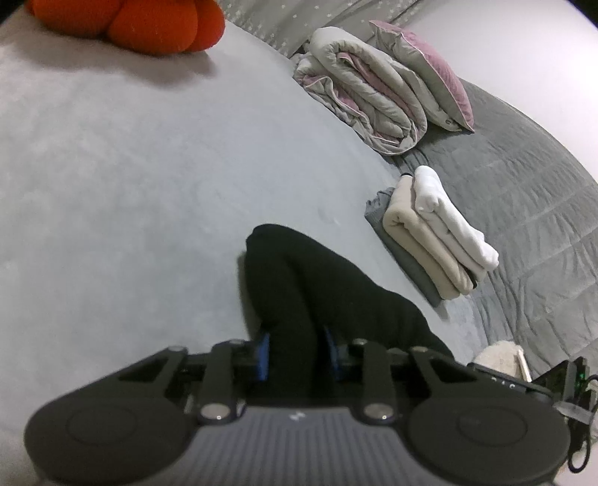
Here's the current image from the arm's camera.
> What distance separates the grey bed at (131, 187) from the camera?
Approx. 0.148 meters
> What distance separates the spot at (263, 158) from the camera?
Approx. 0.295 meters
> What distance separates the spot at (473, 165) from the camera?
Approx. 0.839 meters
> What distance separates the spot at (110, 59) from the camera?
Approx. 0.191 meters
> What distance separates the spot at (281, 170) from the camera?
Approx. 0.308 meters
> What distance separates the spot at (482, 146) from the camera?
Approx. 0.842 meters
